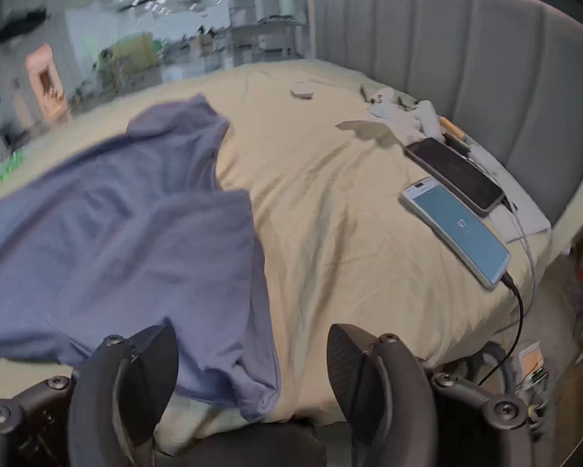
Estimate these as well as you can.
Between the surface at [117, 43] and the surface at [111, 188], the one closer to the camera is the surface at [111, 188].
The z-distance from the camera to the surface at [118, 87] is three hundred fifty-six centimetres.
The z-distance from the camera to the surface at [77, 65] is three hundred eight centimetres.
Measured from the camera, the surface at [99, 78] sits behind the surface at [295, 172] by three hundred thirty-three centimetres.
